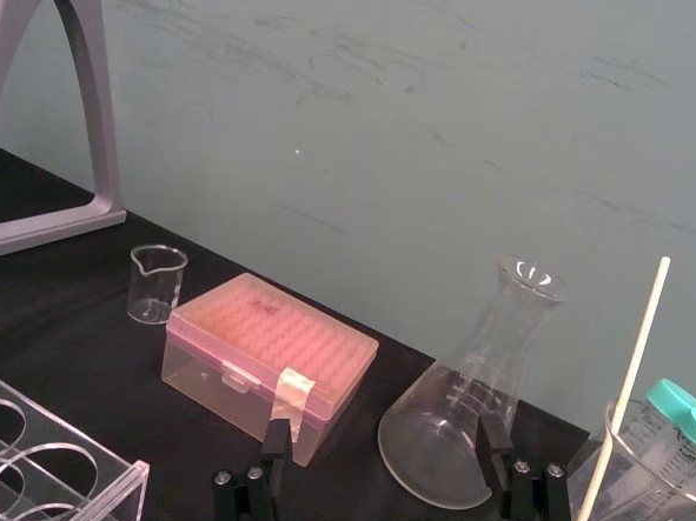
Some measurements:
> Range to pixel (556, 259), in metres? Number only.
0.610
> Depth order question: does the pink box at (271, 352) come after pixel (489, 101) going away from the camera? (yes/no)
no
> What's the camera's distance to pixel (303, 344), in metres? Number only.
0.301
